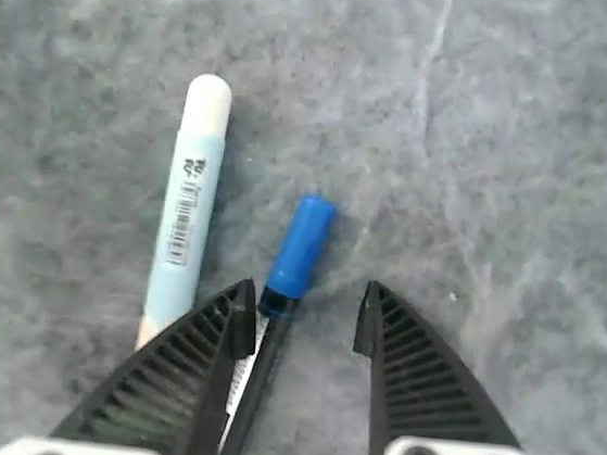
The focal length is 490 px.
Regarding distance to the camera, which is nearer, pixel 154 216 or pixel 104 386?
pixel 104 386

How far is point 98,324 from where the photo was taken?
0.466 ft

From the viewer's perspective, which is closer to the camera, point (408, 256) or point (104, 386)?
point (104, 386)

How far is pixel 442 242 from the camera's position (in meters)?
0.126

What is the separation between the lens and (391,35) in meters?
0.129

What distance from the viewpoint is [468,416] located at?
3.41 inches

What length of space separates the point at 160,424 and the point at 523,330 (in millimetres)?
88

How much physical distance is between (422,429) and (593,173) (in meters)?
0.076

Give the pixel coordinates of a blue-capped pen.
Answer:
(301, 243)

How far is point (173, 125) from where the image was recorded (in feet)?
0.456

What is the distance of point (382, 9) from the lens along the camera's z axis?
0.424 ft

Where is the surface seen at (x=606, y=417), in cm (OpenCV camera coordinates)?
(7.4, 4.6, 12.1)

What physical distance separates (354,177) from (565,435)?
0.271 ft

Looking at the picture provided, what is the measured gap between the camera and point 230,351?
0.113 m

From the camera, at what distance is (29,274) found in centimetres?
14.7

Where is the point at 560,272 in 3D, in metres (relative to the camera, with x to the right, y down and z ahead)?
(0.063, 0.011, 0.121)

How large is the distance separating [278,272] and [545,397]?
0.239 ft

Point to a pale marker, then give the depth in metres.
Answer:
(190,213), 0.122 metres
